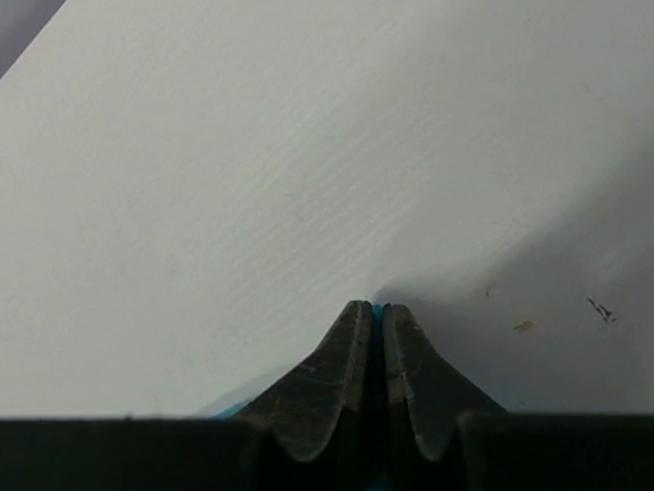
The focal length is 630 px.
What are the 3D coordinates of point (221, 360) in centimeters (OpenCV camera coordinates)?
(-2.8, 3.1, 17.5)

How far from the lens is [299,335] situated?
16.4cm

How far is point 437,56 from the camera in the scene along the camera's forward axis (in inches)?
5.81

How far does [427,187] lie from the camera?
148 mm

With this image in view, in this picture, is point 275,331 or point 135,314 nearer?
point 275,331

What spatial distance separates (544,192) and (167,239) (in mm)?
106

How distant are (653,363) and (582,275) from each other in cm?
2.3

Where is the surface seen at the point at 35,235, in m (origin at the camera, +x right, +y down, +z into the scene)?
(-0.093, -0.003, 0.209)

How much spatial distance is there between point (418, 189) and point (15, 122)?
0.474ft

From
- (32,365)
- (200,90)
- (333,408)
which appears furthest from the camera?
(32,365)

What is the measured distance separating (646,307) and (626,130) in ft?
0.123

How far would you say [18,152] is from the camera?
214 millimetres

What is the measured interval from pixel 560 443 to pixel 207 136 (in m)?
0.159

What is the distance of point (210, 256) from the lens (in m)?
0.177

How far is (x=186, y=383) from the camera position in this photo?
0.590 ft

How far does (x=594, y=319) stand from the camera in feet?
0.427

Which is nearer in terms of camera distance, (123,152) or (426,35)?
(426,35)

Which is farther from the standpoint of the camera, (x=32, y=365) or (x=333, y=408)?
(x=32, y=365)

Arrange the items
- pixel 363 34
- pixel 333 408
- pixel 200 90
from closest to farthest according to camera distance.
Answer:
1. pixel 333 408
2. pixel 363 34
3. pixel 200 90

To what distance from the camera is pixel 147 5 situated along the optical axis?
0.190m

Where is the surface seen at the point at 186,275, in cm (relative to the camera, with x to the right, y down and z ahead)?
(-3.9, 0.8, 18.1)

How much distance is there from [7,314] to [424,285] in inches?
5.69

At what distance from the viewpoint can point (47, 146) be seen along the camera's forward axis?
0.683 feet
